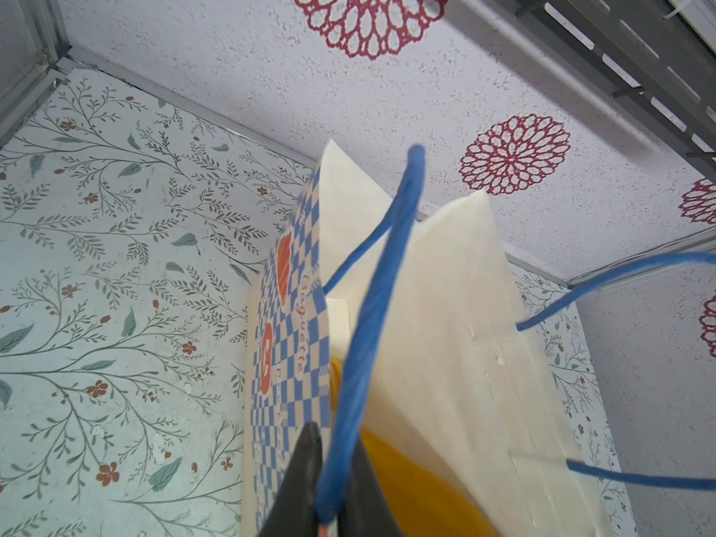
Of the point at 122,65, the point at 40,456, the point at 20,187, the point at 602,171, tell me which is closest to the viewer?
the point at 40,456

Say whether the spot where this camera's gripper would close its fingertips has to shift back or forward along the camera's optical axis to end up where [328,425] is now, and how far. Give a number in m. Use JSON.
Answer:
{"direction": "forward", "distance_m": 0.031}

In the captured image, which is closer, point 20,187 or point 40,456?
point 40,456

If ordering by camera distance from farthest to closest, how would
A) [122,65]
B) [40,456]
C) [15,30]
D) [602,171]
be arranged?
[602,171]
[122,65]
[15,30]
[40,456]

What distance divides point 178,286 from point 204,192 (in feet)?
0.461

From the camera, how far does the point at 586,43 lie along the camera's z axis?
329mm

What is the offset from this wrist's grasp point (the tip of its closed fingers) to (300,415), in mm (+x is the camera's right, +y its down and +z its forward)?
(-20, 19, 55)

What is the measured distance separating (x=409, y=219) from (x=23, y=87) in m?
0.606

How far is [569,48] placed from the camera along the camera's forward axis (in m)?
0.329

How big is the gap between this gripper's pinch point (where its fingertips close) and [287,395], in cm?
8.0

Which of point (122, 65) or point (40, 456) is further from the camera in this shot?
point (122, 65)

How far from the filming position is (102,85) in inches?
15.95

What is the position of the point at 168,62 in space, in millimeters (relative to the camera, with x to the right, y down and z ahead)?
(-297, -302, 441)

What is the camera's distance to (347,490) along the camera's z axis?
6.7cm

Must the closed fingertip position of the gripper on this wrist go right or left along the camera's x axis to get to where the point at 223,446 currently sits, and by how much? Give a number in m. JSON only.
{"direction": "left", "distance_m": 0.142}

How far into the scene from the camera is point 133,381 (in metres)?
0.303

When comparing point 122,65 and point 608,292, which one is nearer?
point 122,65

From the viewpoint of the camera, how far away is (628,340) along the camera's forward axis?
76.3 cm

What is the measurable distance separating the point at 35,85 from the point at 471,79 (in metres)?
0.624

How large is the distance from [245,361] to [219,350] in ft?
0.112

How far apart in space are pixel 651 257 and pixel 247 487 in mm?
866

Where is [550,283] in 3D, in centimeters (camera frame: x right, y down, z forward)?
(47.7, 3.4, 79.9)

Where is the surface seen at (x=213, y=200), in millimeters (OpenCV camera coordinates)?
(-215, -95, 426)

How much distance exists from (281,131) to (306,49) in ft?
0.464

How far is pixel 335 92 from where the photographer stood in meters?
0.477

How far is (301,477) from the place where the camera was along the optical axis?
6.8 cm

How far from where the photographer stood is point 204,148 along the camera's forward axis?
449 mm
